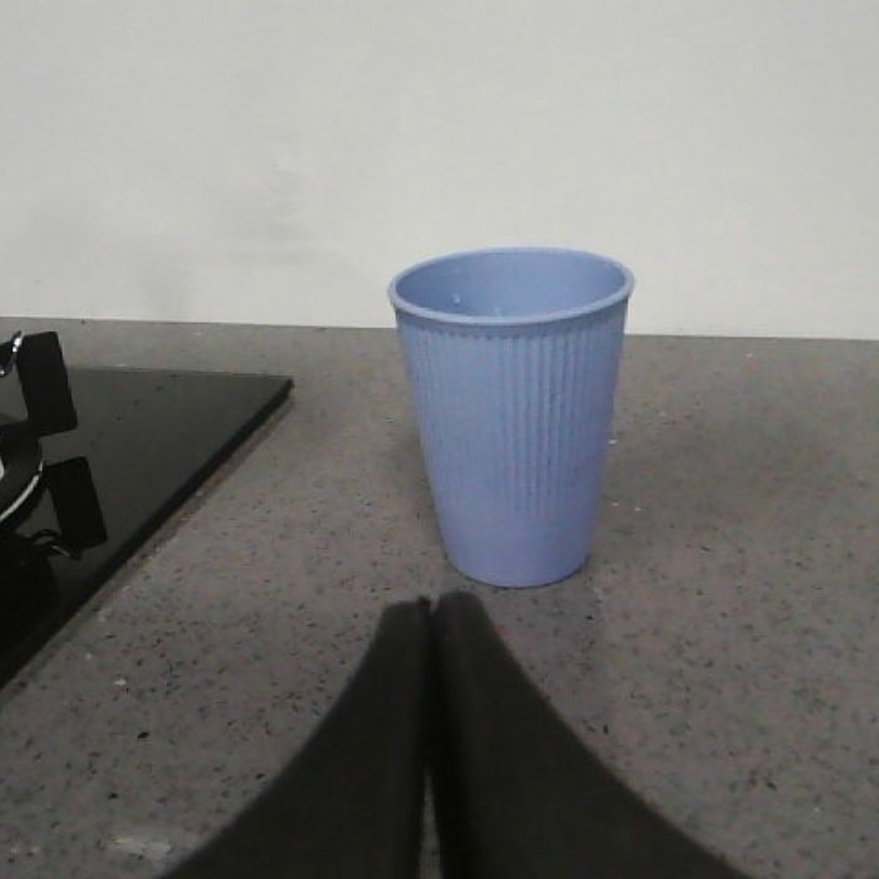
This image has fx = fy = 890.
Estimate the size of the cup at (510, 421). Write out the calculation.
Real size ≈ 12.3 cm
Endpoints: (510, 248), (510, 586)
Size in pixels = 586 − 248 = 338 px
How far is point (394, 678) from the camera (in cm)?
8.6
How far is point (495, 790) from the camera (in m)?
0.067
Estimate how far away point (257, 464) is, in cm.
42.3
